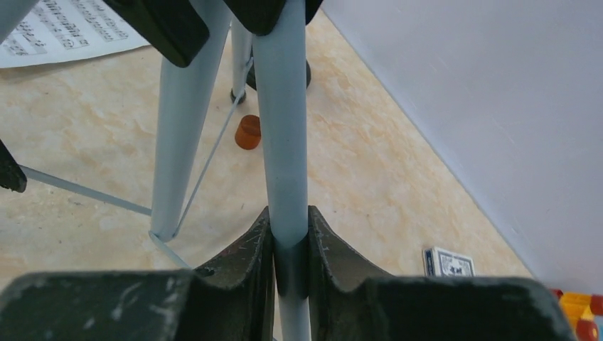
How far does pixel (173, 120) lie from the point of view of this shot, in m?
0.169 m
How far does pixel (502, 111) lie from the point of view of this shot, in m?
0.446 m
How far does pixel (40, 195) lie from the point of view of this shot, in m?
0.251 m
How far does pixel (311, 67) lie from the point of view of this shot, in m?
0.484 m
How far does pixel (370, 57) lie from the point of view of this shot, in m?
0.568 m
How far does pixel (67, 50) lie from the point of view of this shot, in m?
0.321 m
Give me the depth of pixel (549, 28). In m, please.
0.380 m
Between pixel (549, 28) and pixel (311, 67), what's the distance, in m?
0.313 m
